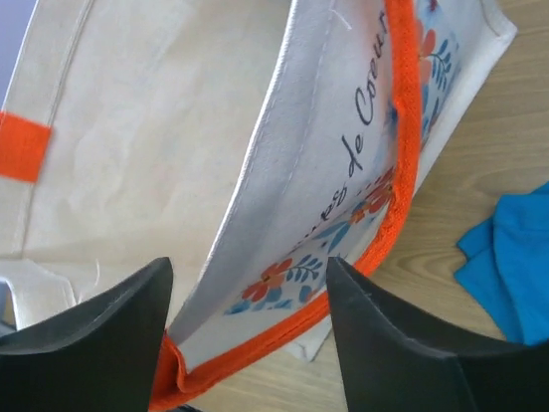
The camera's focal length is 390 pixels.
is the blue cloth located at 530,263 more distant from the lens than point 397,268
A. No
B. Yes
A
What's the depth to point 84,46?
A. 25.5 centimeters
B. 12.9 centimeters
A
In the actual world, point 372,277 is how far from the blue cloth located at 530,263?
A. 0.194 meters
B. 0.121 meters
B
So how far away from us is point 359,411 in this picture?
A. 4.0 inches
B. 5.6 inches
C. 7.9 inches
A
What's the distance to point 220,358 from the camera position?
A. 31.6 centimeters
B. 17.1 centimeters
B
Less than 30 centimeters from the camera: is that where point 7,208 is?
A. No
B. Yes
B
